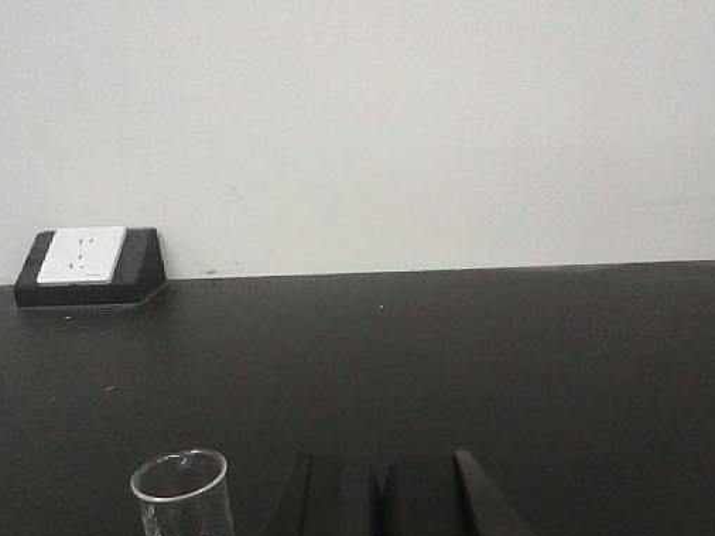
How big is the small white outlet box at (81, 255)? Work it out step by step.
True size ≈ 8.8 cm
Endpoints: (46, 257), (119, 254)
Size in pixels = √((119 - 46)² + (257 - 254)²) = 73 px
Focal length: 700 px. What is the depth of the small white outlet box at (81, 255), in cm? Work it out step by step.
Distance = focal length · true size / size in pixels = 700 · 8.8 / 73 = 84.4 cm
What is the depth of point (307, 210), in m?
0.83
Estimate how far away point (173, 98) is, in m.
0.79
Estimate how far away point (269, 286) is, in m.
0.82
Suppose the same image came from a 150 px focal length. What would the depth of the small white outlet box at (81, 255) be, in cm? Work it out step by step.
Distance = focal length · true size / size in pixels = 150 · 8.8 / 73 = 18.1 cm
